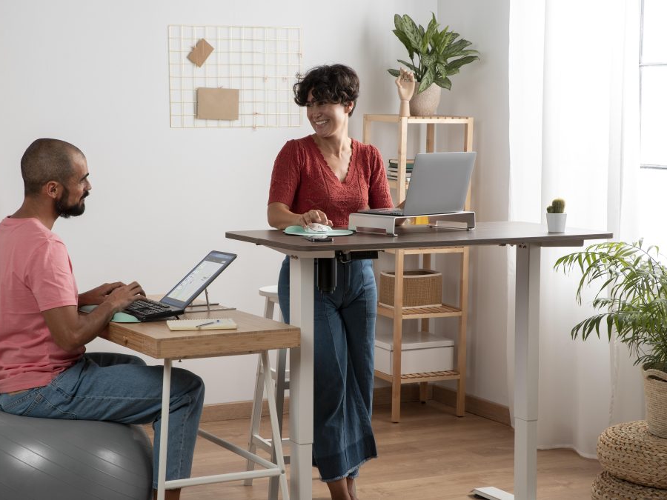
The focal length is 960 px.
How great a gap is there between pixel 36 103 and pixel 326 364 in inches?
77.8

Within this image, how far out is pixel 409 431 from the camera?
454 centimetres

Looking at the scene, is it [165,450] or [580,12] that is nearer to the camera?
[165,450]

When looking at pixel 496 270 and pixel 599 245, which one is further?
pixel 496 270

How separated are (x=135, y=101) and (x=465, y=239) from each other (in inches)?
83.2

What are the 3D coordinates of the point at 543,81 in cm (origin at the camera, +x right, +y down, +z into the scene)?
(91, -73, 420)

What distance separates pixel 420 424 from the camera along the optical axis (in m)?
4.66

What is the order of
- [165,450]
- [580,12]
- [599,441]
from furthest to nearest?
[580,12]
[599,441]
[165,450]

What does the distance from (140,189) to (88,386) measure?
1.87 meters

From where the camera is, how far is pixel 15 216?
9.16 feet

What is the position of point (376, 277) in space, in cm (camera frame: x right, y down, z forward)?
(22, 14, 502)

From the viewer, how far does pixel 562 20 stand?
4.09m

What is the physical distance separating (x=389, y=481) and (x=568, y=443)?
37.2 inches

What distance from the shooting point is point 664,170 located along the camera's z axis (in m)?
3.97

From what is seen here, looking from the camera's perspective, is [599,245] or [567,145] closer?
[599,245]

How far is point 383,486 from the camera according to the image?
3.72m

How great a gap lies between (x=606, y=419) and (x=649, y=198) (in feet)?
3.08

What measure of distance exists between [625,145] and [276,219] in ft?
5.21

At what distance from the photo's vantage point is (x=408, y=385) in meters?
5.13

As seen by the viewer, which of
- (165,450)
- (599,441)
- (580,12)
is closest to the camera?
(165,450)

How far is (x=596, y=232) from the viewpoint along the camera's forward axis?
3182mm

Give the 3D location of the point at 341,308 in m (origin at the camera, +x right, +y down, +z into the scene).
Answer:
(0.03, 0.19, 3.21)

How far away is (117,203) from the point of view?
14.5ft
